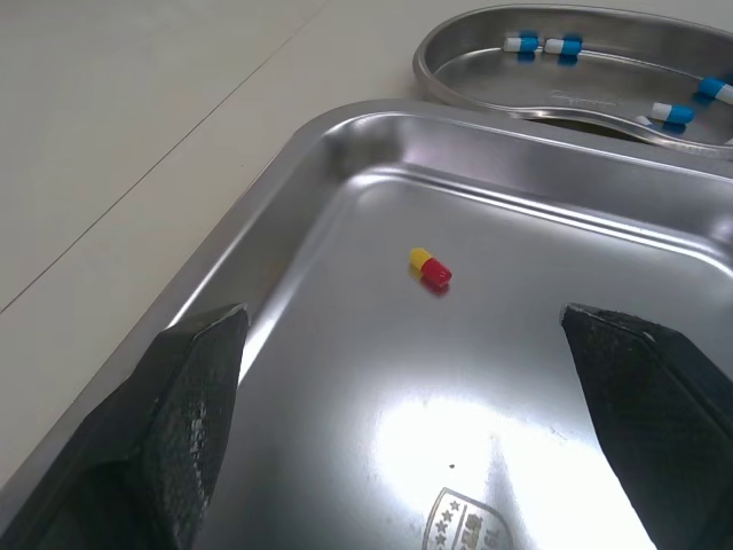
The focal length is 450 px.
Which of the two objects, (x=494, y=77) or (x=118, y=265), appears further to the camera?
(x=494, y=77)

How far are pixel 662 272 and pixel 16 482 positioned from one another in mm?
212

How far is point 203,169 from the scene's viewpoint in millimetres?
215

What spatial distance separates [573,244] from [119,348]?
16.6 centimetres

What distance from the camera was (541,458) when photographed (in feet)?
0.429

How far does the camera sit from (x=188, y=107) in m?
0.250

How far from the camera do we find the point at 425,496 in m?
0.126

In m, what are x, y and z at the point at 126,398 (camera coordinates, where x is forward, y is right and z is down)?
(0.062, -0.034, 0.017)

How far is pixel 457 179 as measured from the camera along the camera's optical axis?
0.194 m

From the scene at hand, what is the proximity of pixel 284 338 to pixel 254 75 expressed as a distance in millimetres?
183

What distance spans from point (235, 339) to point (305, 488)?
0.197 feet

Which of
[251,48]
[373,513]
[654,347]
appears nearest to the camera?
[654,347]

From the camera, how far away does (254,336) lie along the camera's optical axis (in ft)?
0.509

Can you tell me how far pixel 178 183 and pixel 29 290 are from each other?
7.5 centimetres

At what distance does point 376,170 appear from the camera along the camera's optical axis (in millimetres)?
198

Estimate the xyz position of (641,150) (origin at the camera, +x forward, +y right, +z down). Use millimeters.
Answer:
(170, 103, -48)

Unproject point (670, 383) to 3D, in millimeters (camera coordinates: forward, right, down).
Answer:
(67, 45, 16)

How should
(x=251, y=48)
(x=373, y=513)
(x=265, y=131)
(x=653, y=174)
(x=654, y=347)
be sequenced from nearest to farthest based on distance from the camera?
1. (x=654, y=347)
2. (x=373, y=513)
3. (x=653, y=174)
4. (x=265, y=131)
5. (x=251, y=48)

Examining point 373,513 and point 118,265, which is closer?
point 373,513

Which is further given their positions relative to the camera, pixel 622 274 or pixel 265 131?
pixel 265 131

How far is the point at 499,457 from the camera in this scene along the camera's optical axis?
0.431 feet

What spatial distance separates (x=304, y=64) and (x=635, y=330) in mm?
252

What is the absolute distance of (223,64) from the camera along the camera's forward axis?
0.276 m
